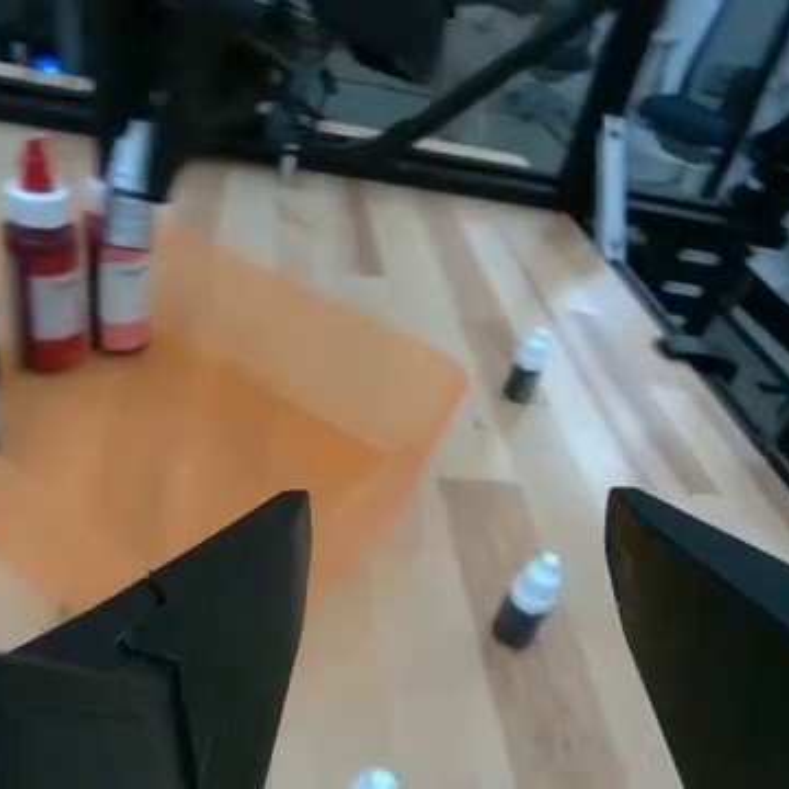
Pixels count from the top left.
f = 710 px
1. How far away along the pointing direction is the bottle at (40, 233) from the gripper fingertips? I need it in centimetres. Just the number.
24.9
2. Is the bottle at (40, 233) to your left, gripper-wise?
Yes
